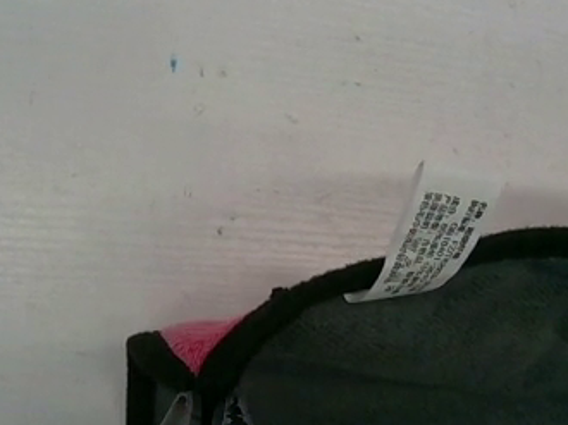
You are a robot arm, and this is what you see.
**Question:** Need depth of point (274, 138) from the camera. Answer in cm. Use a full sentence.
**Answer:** Seen from the camera, point (274, 138) lies at a depth of 25.2 centimetres.

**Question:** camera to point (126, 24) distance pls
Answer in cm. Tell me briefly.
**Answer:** Point (126, 24) has a depth from the camera of 25.1 centimetres.

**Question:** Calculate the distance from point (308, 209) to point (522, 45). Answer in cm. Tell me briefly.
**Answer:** Point (308, 209) and point (522, 45) are 10.8 centimetres apart.

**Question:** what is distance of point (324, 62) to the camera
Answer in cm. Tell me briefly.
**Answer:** The photo places point (324, 62) at a depth of 26.0 centimetres.

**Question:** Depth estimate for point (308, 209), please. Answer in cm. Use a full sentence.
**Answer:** The distance between the camera and point (308, 209) comes out to 24.9 centimetres.

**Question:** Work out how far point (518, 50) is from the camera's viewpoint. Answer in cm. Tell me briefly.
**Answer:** Measured from the camera, point (518, 50) is 27.4 centimetres away.

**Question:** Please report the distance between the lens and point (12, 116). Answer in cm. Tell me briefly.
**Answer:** Looking through the camera, point (12, 116) is about 23.9 centimetres away.

